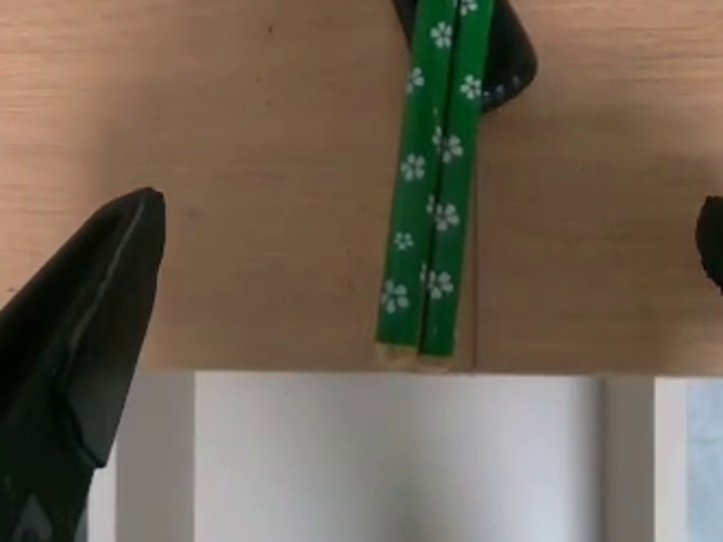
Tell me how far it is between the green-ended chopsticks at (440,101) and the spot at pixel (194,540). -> Roughly 0.524 m
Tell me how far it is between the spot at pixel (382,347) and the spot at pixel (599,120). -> Roughly 0.067 m
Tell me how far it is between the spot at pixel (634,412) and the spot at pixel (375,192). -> Roughly 0.350 m
